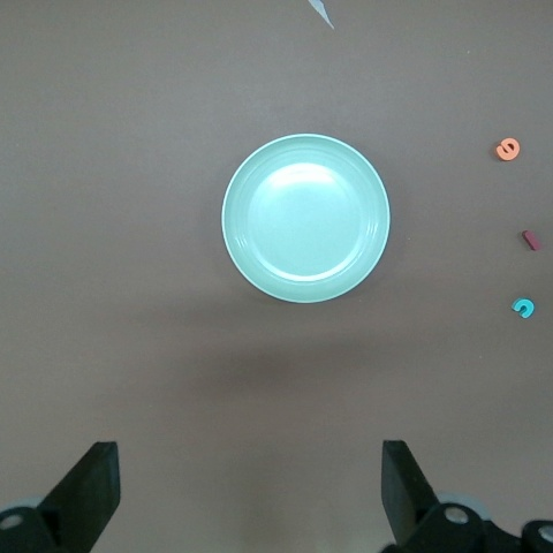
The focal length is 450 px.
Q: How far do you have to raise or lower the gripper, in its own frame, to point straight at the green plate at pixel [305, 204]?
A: Shift 12.2 centimeters up.
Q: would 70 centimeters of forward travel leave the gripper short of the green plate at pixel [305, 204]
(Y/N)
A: N
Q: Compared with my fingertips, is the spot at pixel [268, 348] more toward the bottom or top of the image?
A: The spot at pixel [268, 348] is nearer the top of the image than the fingertips.
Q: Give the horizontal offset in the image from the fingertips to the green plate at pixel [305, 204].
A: 4.1 centimeters to the right, approximately.
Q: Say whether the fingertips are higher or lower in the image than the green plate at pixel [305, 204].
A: The fingertips are lower in the image.
